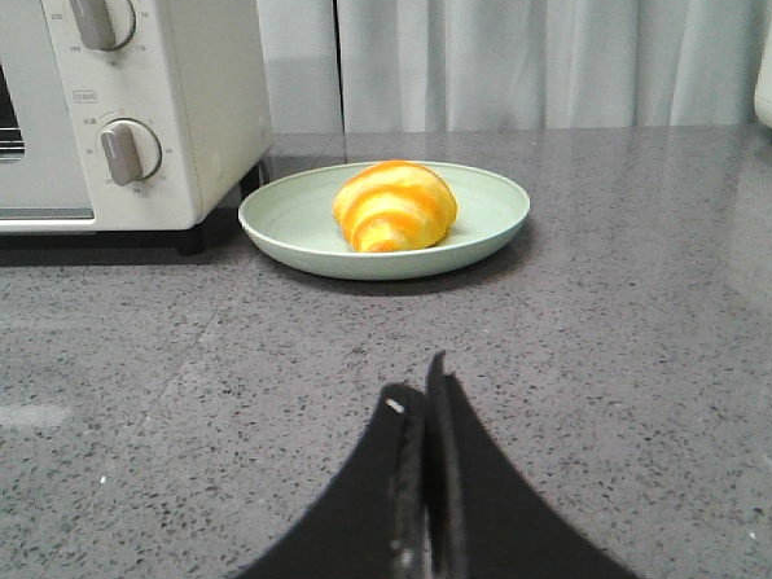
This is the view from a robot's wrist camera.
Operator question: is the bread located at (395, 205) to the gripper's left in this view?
yes
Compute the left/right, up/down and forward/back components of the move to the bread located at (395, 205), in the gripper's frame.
1.4 centimeters left / 3.8 centimeters down / 28.0 centimeters forward
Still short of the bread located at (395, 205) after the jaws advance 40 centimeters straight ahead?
no
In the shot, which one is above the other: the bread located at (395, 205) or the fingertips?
the bread located at (395, 205)
